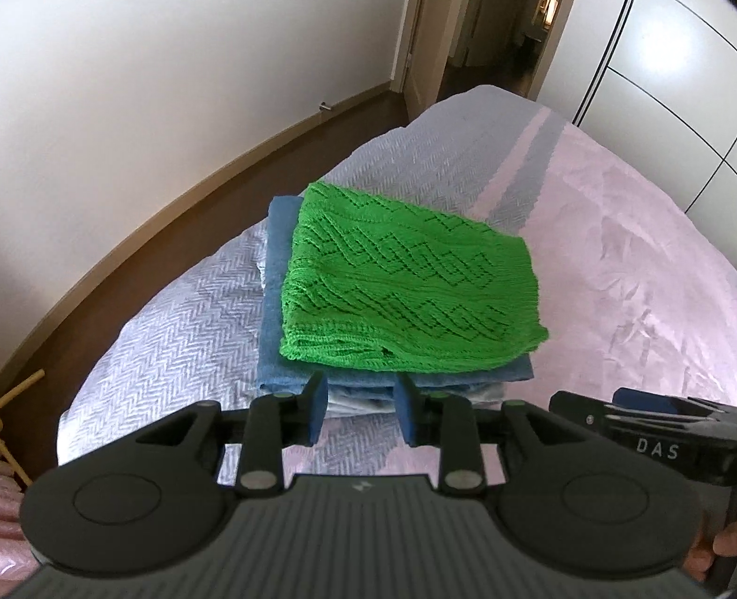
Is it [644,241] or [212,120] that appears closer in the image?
[644,241]

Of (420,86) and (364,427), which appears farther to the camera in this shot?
(420,86)

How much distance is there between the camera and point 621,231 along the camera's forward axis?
0.63 m

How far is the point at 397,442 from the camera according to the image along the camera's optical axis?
32.7 centimetres

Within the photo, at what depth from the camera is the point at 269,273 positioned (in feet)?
1.05

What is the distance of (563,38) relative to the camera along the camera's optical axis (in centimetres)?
111.0

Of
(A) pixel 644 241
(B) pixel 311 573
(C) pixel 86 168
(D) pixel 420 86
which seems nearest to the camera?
(B) pixel 311 573

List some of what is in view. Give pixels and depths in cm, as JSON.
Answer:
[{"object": "pale pink bedspread", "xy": [624, 278], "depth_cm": 54.8}, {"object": "mid-blue folded denim garment", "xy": [278, 361], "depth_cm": 26.4}]

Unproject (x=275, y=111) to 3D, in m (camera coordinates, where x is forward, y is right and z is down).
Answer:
(1.399, -0.435, -0.883)

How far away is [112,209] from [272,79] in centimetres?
86.3

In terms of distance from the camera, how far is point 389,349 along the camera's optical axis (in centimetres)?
26.8

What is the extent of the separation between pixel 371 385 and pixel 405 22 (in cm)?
239.9

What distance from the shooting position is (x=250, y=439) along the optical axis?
0.07m

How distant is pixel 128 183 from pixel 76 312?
0.55 meters

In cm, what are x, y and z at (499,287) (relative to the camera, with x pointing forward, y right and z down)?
(34.2, 13.7, -1.3)

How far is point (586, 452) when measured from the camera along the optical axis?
0.06 metres

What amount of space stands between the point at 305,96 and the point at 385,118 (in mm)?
620

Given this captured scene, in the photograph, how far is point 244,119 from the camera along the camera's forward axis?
126.2 cm
